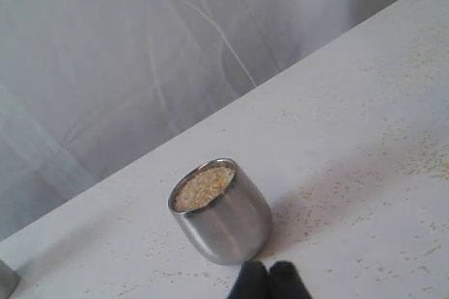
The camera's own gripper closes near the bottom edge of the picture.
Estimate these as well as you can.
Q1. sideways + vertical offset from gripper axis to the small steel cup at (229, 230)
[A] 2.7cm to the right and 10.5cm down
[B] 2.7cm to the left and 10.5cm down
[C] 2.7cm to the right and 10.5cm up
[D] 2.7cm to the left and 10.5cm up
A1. [B] 2.7cm to the left and 10.5cm down

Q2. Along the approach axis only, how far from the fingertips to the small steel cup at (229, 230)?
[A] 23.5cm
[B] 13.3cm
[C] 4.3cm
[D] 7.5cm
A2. [A] 23.5cm

